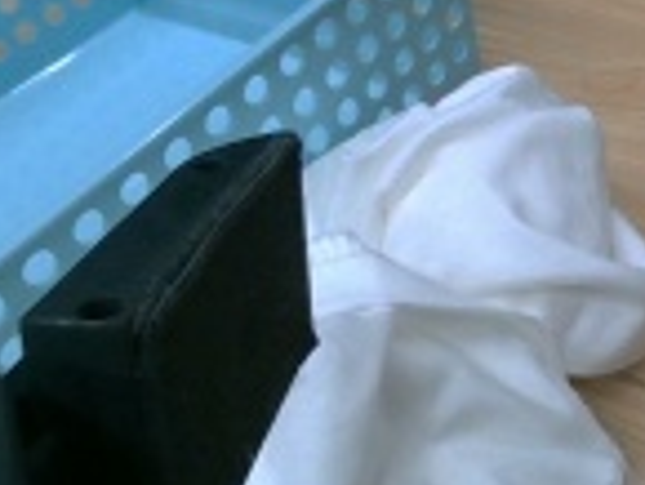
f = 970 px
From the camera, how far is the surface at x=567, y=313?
23.5cm
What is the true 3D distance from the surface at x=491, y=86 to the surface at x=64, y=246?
11.3cm
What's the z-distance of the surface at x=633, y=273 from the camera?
23.4cm
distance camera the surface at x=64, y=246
25.5cm
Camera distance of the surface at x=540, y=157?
24.9cm
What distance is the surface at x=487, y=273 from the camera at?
23.1cm
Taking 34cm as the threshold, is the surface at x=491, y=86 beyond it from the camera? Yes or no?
no
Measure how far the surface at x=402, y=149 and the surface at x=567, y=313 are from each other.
5.9cm
